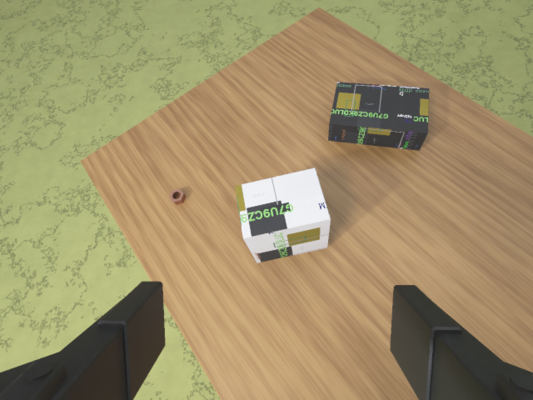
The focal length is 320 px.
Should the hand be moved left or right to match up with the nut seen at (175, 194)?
Left
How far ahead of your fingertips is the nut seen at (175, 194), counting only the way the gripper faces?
36.6 cm
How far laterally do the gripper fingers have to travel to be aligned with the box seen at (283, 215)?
0.7 cm to the right
